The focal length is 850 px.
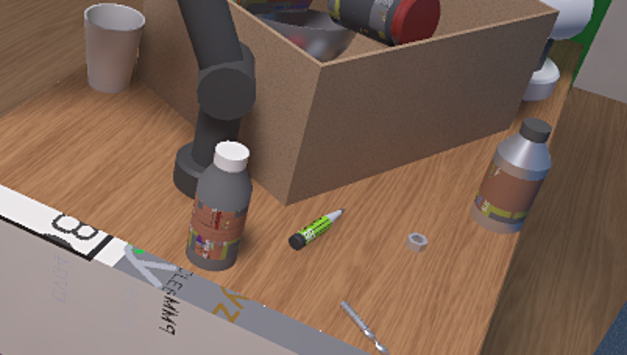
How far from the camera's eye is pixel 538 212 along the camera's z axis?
8.273ft

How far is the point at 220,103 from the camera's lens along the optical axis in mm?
827

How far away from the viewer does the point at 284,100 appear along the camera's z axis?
2.872 ft

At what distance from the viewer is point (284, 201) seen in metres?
0.915

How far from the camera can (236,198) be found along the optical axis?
761mm

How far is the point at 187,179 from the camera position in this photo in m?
0.877

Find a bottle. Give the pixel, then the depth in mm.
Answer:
(220, 209), 763 mm

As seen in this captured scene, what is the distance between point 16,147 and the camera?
2.938ft
